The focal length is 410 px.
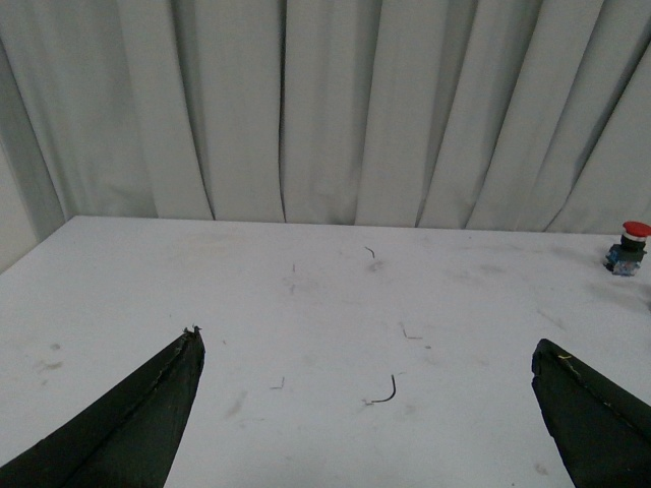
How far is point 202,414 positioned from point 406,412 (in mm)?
189

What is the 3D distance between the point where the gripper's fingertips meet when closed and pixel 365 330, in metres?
0.383

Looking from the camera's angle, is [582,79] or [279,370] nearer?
[279,370]

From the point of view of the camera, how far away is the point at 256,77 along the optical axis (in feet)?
1.761

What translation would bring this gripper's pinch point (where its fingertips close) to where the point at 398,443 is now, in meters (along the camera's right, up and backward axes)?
(0.055, -0.148, -0.251)

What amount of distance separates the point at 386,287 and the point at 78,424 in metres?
0.500

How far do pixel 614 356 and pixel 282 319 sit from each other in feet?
1.266

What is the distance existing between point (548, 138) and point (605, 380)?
597mm

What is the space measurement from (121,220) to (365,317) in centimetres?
44.8

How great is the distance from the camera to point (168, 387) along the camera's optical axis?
0.267ft

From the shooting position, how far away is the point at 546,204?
0.667 metres

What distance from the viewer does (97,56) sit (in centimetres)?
53.4

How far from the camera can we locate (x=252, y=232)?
0.662 metres

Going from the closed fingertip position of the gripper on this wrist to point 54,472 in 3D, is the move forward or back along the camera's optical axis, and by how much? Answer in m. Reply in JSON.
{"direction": "back", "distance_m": 0.044}

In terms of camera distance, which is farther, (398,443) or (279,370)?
(279,370)

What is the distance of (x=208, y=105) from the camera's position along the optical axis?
1.832 ft

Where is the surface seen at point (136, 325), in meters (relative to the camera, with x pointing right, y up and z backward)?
(-0.216, -0.087, -0.463)

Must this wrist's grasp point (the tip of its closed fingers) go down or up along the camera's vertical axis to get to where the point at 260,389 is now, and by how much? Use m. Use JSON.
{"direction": "down", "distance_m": 0.115}

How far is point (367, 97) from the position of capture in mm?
565

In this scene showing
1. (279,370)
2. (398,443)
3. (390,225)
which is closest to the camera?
(398,443)

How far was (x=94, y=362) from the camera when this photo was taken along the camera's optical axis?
41.4 cm

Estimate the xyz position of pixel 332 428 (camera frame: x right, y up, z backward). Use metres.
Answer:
(0.006, -0.160, -0.363)

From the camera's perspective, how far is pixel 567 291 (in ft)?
1.847

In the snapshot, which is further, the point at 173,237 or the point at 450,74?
the point at 173,237

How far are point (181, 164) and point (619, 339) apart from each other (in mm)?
630

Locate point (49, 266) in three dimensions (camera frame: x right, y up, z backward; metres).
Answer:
(-0.380, -0.023, -0.553)

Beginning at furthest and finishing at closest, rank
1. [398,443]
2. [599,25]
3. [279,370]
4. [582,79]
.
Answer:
1. [582,79]
2. [599,25]
3. [279,370]
4. [398,443]
